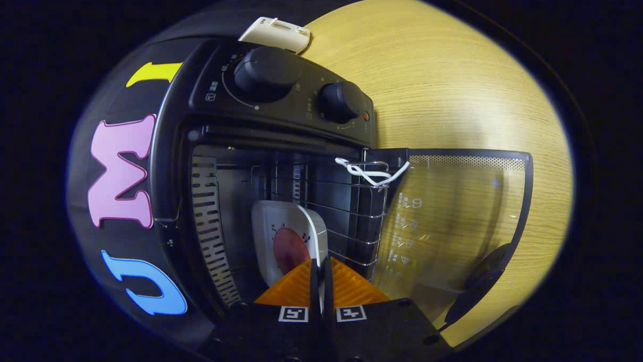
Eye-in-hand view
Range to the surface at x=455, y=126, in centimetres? 11.7 cm.
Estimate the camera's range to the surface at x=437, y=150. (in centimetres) 13.1 cm.
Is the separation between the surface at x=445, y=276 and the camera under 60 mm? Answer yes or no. No.
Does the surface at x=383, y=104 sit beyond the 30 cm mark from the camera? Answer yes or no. No.
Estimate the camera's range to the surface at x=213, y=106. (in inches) 2.5 in.
